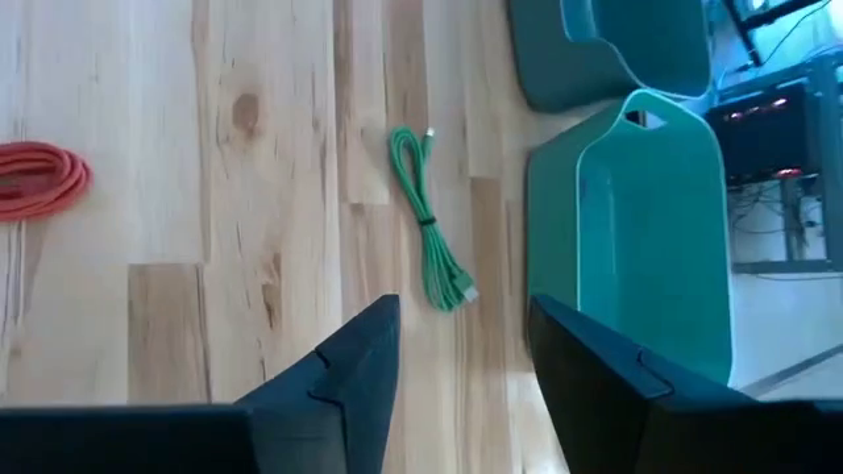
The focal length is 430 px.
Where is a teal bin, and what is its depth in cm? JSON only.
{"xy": [627, 254], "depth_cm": 51.0}
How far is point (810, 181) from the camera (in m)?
2.237
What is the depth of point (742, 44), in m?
2.790
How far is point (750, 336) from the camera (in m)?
2.574
